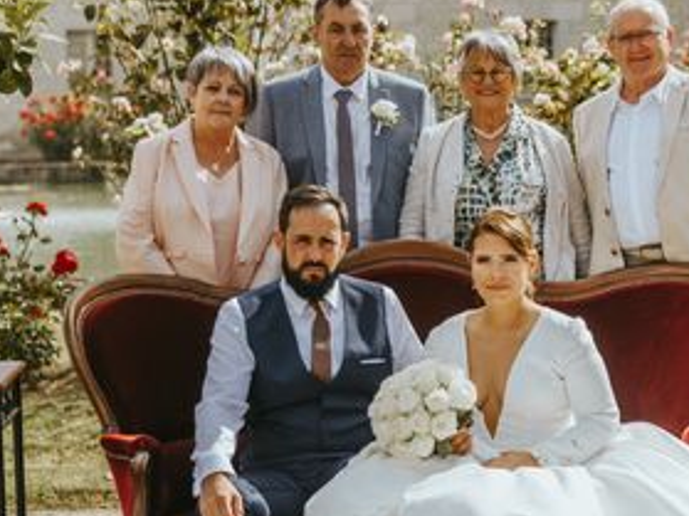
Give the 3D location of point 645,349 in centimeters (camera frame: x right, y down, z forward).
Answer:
(104, 31, 610)

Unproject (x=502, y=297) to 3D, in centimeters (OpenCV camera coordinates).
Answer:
(47, 12, 534)

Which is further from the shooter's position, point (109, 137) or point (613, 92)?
point (109, 137)

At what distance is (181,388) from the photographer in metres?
6.11

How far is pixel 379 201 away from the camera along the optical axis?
6587 mm

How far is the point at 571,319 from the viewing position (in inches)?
210

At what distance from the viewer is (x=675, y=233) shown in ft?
21.1

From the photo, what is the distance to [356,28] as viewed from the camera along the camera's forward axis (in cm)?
643

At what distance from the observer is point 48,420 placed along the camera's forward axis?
30.0 ft

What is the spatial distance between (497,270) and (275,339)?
2.49 feet

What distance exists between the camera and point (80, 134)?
1066 inches

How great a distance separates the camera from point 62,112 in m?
18.9

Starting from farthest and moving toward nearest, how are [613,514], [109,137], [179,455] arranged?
1. [109,137]
2. [179,455]
3. [613,514]

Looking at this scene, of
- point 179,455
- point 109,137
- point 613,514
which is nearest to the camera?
point 613,514

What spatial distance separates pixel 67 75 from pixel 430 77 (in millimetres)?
2430

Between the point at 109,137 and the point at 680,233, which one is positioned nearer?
the point at 680,233

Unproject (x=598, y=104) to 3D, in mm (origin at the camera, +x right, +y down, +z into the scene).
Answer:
(930, -561, 6525)

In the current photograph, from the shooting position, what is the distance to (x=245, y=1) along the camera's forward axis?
9918 millimetres

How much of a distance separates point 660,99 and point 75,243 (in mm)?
11576

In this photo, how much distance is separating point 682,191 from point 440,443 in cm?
179

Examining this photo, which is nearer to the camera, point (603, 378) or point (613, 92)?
point (603, 378)

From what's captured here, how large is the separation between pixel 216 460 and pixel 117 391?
0.80 m

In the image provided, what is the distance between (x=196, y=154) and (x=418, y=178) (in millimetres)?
791
